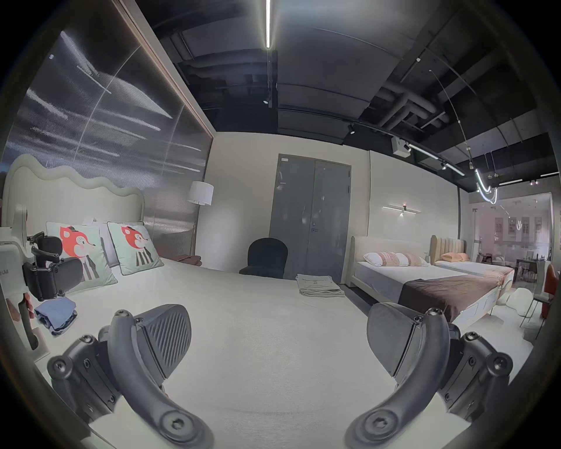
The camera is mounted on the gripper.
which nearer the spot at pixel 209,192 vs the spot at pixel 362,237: spot at pixel 209,192
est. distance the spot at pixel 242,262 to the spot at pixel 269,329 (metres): 2.3
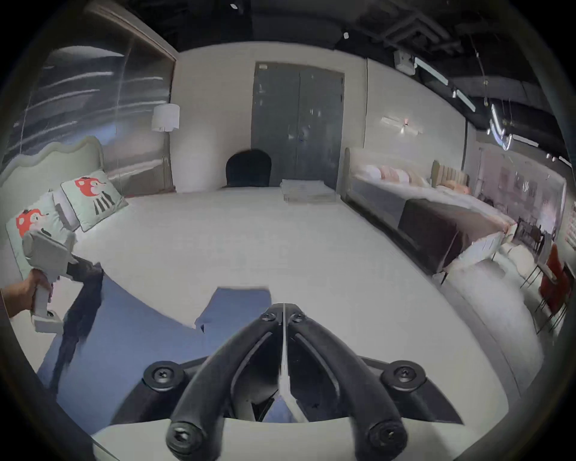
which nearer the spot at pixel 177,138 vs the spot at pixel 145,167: spot at pixel 145,167
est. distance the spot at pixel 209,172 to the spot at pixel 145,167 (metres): 1.0
